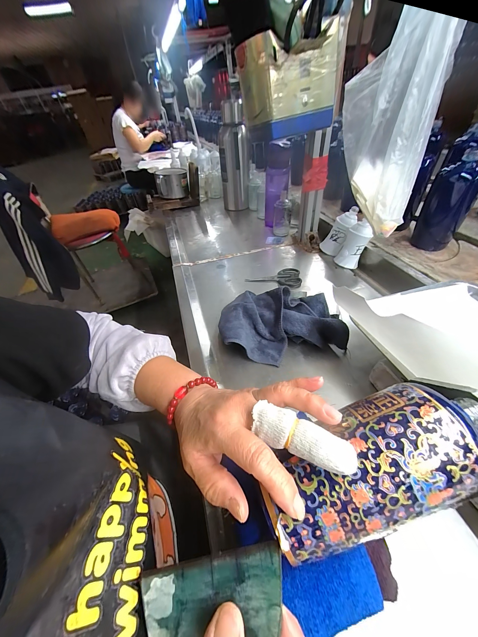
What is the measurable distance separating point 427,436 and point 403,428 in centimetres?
1.3

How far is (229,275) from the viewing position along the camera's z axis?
0.595 metres

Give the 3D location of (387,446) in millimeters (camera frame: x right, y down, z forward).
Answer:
(105, 91, 162)

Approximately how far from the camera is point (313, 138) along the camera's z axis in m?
0.499

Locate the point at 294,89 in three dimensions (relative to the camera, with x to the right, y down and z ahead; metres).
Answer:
(0.102, -0.420, 0.418)

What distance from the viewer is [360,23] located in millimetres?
403

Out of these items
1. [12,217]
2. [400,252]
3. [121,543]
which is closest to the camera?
[121,543]

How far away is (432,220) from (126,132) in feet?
8.585

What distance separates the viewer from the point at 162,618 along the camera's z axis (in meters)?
0.147

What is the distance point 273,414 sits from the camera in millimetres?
171

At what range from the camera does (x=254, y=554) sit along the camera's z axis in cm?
15.6

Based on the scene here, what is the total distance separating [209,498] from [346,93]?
20.07 inches

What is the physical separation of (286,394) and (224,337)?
216 mm

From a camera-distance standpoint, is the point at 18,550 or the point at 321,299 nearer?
the point at 18,550

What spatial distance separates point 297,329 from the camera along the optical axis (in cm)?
38.2

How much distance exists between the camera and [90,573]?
0.468 ft

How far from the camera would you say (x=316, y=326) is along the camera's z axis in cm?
37.2

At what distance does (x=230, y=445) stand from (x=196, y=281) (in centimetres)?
47.2

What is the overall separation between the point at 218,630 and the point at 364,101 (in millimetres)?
550

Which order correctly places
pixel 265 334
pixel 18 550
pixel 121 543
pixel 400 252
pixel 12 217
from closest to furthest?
pixel 18 550 < pixel 121 543 < pixel 265 334 < pixel 400 252 < pixel 12 217

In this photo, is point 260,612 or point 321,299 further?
point 321,299

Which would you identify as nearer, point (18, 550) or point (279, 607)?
point (18, 550)

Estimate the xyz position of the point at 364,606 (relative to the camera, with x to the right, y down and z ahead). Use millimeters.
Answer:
(91, 208, 165)
